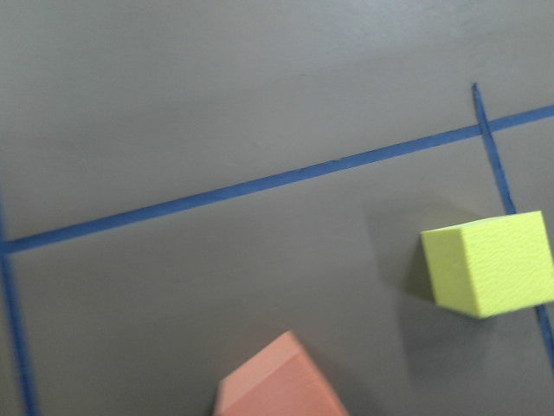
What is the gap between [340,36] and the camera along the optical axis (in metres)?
0.341

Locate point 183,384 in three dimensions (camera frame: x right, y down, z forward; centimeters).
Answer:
(-7.0, 13.0, 30.1)

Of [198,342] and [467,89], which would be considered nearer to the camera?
[198,342]

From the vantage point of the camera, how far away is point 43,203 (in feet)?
1.005

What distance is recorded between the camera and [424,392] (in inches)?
12.40

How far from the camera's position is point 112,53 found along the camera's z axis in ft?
1.059

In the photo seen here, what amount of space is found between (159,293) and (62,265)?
0.075m

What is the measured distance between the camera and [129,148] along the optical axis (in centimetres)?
31.6

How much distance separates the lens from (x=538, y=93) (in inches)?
13.83

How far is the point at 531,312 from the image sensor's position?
1.081 feet

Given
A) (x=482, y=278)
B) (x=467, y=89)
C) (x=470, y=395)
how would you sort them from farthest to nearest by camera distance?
(x=467, y=89), (x=470, y=395), (x=482, y=278)

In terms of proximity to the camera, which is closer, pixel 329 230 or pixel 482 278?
pixel 482 278

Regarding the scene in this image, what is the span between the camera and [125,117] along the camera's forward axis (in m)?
0.318

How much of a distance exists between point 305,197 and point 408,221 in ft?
0.285

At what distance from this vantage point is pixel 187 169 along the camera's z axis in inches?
12.53

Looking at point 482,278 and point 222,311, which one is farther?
point 222,311

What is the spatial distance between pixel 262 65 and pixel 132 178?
0.457ft

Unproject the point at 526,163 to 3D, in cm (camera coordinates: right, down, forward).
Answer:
(21.3, -4.0, 34.3)

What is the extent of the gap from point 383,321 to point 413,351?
0.033 meters

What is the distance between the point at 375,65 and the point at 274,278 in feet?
0.647

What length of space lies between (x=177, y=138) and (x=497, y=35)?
0.960 feet

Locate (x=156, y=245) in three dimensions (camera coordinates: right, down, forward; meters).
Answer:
(-0.093, 0.027, 0.310)

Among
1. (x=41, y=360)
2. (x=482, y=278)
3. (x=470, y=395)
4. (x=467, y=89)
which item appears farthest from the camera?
(x=467, y=89)
